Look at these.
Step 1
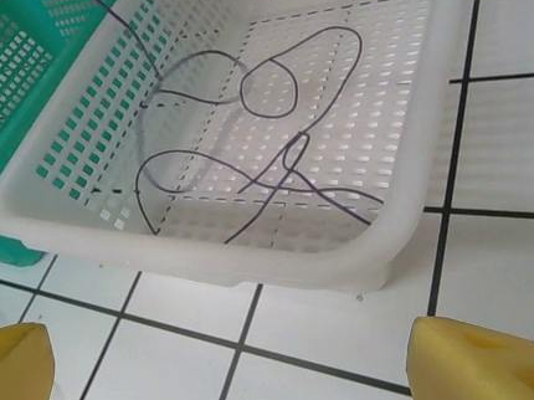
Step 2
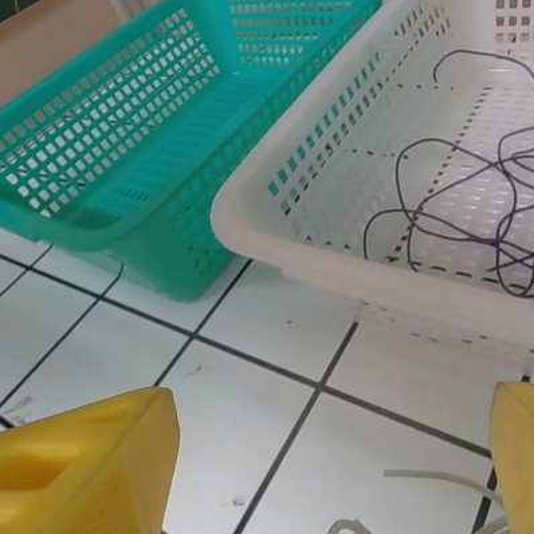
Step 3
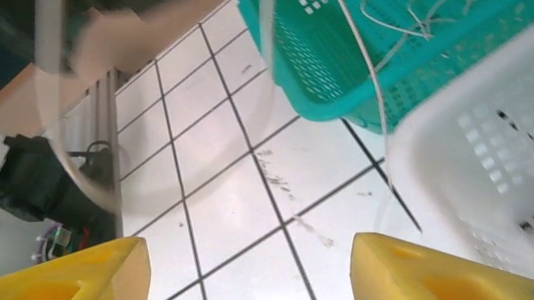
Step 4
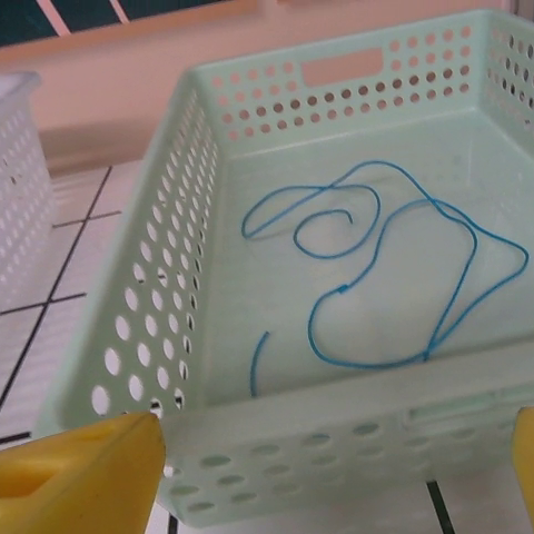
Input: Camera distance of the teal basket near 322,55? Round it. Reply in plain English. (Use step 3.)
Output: 43 cm or so.
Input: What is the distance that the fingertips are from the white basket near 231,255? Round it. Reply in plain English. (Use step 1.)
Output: Close to 10 cm.
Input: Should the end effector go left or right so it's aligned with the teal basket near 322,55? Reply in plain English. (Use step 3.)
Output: Pretty sure it's right.
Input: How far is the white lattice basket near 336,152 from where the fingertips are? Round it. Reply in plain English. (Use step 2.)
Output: It's 25 cm.
